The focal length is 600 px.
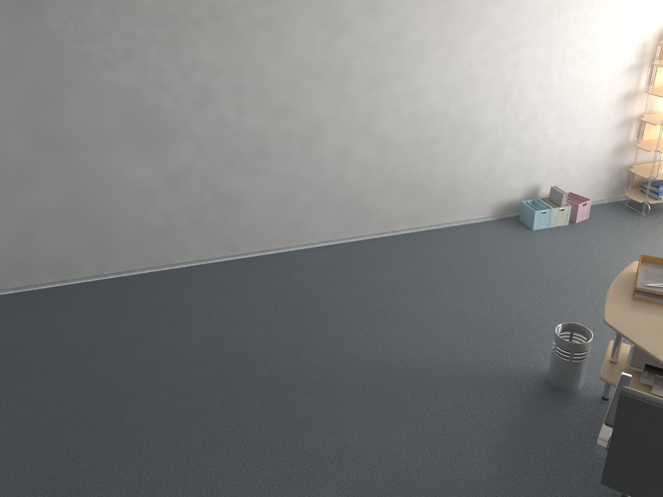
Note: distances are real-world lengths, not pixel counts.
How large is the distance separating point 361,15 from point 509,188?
7.14 ft

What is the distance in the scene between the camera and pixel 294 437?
3.36 metres

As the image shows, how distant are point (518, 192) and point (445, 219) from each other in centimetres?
76

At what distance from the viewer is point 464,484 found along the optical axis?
3.03 m

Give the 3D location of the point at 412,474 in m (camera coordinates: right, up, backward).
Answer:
(0.42, -1.17, -3.10)

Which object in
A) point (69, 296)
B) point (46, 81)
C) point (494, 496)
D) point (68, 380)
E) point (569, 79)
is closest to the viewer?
point (494, 496)

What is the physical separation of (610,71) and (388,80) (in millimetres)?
2099

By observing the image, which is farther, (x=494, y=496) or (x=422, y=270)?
(x=422, y=270)

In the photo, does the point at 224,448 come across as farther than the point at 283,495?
Yes

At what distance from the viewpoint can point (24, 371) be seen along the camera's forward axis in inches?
157

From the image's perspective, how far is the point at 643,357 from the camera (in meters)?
3.26

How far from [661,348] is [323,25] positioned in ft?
10.7

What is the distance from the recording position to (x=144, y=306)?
182 inches

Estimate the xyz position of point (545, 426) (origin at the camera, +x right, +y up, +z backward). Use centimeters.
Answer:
(120, -100, -335)

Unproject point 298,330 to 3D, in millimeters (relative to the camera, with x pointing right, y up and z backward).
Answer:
(-238, -589, -4265)

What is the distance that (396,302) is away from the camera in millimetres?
4545

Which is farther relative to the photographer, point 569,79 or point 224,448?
point 569,79

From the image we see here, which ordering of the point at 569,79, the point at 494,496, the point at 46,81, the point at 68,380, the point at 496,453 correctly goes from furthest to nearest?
the point at 569,79
the point at 46,81
the point at 68,380
the point at 496,453
the point at 494,496

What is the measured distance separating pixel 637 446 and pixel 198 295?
3.37 meters

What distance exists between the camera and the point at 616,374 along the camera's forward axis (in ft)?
10.8

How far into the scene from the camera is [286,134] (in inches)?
193

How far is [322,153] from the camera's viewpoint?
505 centimetres

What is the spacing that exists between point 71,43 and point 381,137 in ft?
8.12
